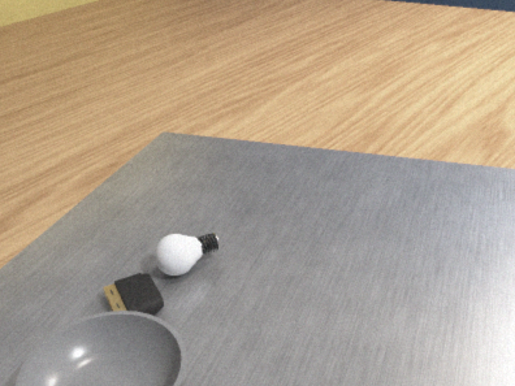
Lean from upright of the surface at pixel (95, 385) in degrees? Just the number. 90
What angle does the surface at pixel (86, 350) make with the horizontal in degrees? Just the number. 43
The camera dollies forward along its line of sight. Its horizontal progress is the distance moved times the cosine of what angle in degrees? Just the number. 30
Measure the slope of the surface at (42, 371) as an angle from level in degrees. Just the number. 53
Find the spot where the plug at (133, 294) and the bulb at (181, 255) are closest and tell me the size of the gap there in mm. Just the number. 8
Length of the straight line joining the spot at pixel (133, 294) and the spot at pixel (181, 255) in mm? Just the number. 41
